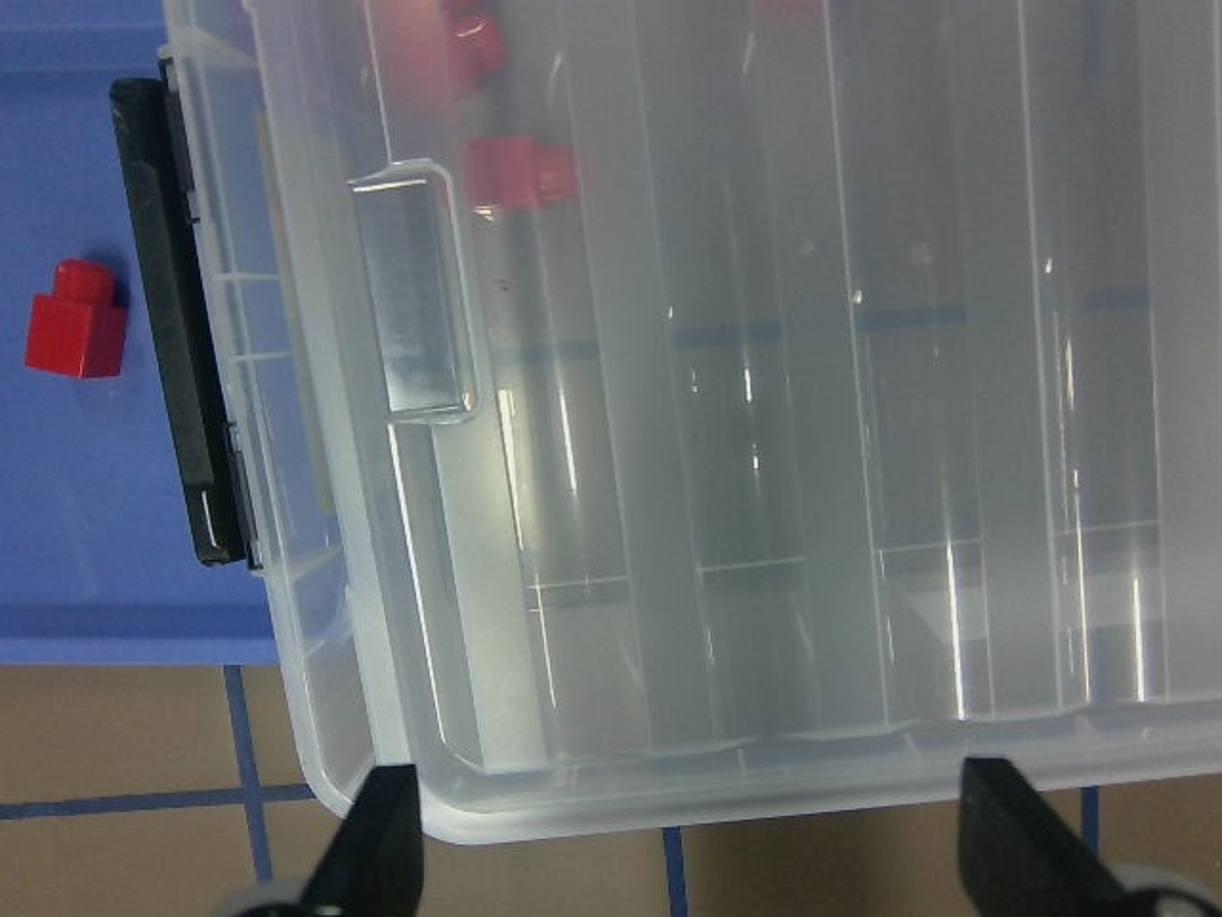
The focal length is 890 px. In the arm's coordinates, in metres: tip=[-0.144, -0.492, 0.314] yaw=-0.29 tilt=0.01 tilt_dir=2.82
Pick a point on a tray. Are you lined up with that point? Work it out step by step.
Tray: at (77, 554)
Going straight down, the gripper lands at: (648, 501)
Gap right in the picture ≈ -0.314 m
Gap up in the picture ≈ -0.023 m
Picture right, in the arm's axes = (cos(yaw), sin(yaw)) = (cos(-0.29), sin(-0.29)) = (0.958, -0.286)
Picture up, in the arm's axes = (-sin(yaw), cos(yaw)) = (0.286, 0.958)
Move = gap right × picture right + gap up × picture up = -0.314 × (0.958, -0.286) + (-0.023) × (0.286, 0.958) = (-0.307, 0.068) m
New position = tip + move = (-0.144, -0.492) + (-0.307, 0.068) = (-0.451, -0.424) m
Length of the move = √((-0.307)² + 0.068²) = 0.314 m
Lined up (within 0.02 m)? 0.314 ≥ 0.02, so no
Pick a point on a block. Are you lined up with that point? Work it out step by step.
Block: at (77, 319)
Going straight down, the gripper lands at: (648, 501)
Gap right in the picture ≈ -0.281 m
Gap up in the picture ≈ 0.103 m
Picture right, in the arm's axes = (cos(yaw), sin(yaw)) = (cos(-0.29), sin(-0.29)) = (0.958, -0.286)
Picture up, in the arm's axes = (-sin(yaw), cos(yaw)) = (0.286, 0.958)
Move = gap right × picture right + gap up × picture up = -0.281 × (0.958, -0.286) + 0.103 × (0.286, 0.958) = (-0.240, 0.179) m
New position = tip + move = (-0.144, -0.492) + (-0.240, 0.179) = (-0.384, -0.313) m
Length of the move = √((-0.240)² + 0.179²) = 0.299 m
Lined up (within 0.02 m)? 0.299 ≥ 0.02, so no
